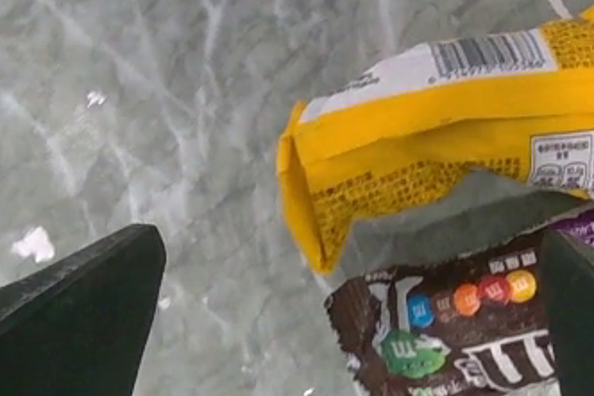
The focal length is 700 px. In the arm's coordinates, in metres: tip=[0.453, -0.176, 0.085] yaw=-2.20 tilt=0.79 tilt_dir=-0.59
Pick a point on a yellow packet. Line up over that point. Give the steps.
Yellow packet: pixel (559, 104)
Where the gripper would land: (388, 221)
Offset right in the image ~ 0.044 m
Offset up in the image ~ 0.031 m
Image right, in the arm's axes = (cos(yaw), sin(yaw)) = (cos(-2.20), sin(-2.20)) = (-0.589, -0.808)
Image up, in the arm's axes = (-sin(yaw), cos(yaw)) = (0.808, -0.589)
Move = offset right * image right + offset up * image up = 0.044 * (-0.589, -0.808) + 0.031 * (0.808, -0.589) = (-0.001, -0.054) m
New position = tip + move = (0.453, -0.176) + (-0.001, -0.054) = (0.452, -0.230) m
Distance to move = sqrt((-0.001)**2 + (-0.054)**2) = 0.054 m
Lined up before moving (within 0.02 m)? 0.054 >= 0.02, so no
